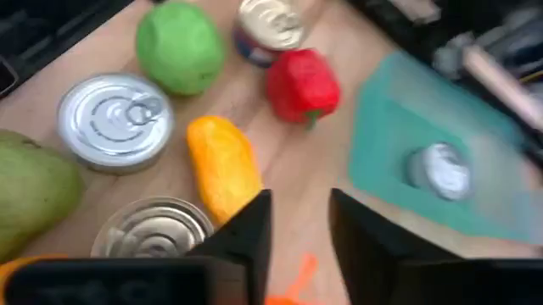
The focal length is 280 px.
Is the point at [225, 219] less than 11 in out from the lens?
Yes
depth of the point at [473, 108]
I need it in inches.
17 in
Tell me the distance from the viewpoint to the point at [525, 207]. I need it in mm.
445 mm
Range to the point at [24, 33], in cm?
22 cm
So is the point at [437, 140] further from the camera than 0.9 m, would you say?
No
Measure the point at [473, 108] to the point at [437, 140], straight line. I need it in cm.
7 cm
